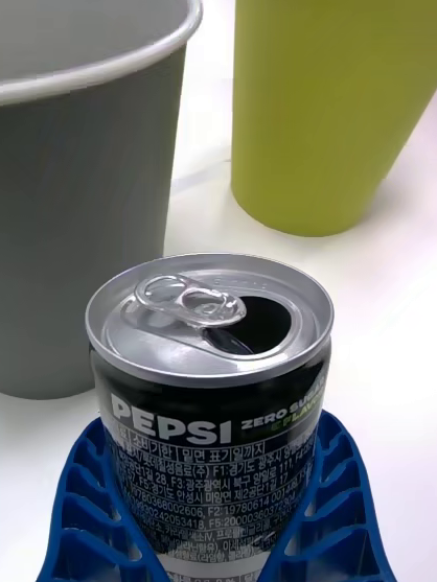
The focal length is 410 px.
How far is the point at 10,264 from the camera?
6.86 inches

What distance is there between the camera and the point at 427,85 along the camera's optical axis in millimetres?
302

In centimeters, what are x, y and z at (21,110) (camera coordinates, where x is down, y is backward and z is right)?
(-5.3, -11.9, -5.8)

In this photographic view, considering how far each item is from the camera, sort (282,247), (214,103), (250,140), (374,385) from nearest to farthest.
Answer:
(374,385)
(250,140)
(282,247)
(214,103)

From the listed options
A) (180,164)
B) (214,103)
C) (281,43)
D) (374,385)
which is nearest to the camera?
(281,43)

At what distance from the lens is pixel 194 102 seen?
582 mm

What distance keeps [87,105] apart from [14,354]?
16.2 centimetres

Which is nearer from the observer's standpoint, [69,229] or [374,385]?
[69,229]

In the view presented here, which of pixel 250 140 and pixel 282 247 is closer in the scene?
pixel 250 140

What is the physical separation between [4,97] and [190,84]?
0.576m

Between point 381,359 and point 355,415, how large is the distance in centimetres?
5.7

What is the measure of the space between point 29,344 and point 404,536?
249mm

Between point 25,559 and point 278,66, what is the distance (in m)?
0.358

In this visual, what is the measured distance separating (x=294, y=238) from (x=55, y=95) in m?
0.324

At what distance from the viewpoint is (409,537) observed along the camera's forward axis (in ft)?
0.821

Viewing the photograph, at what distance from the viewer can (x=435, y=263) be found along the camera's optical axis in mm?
409

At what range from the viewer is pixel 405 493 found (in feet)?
0.873

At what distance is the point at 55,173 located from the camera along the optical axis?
5.78 inches

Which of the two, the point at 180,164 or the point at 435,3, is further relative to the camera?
the point at 180,164

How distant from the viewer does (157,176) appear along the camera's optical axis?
197mm

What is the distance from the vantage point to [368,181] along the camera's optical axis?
37.7 cm

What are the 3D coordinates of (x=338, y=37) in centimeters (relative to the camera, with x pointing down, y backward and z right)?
(-16.8, -26.5, 7.9)

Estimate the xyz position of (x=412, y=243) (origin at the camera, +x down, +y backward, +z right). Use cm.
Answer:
(-4.9, -42.5, 20.2)
